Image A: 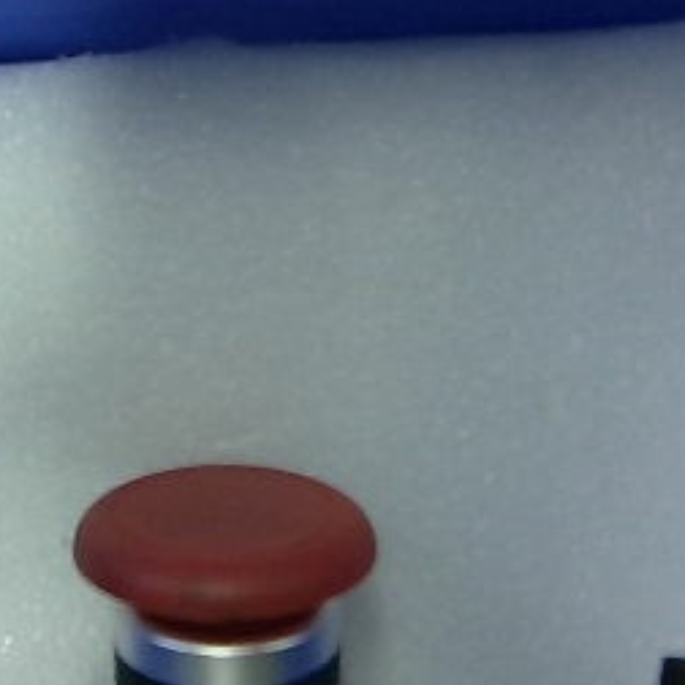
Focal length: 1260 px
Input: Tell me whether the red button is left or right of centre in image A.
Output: Left.
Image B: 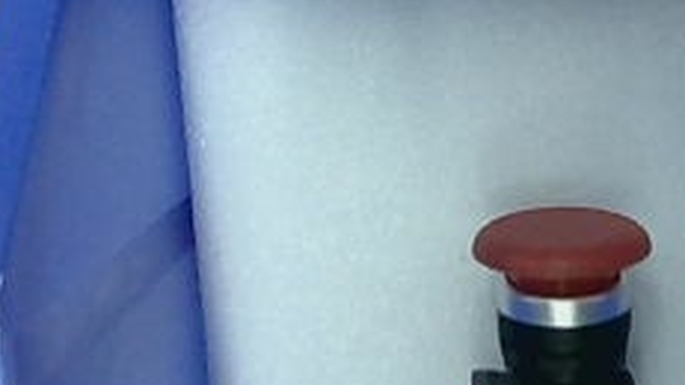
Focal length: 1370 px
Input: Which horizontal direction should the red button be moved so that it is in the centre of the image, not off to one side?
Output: Left.
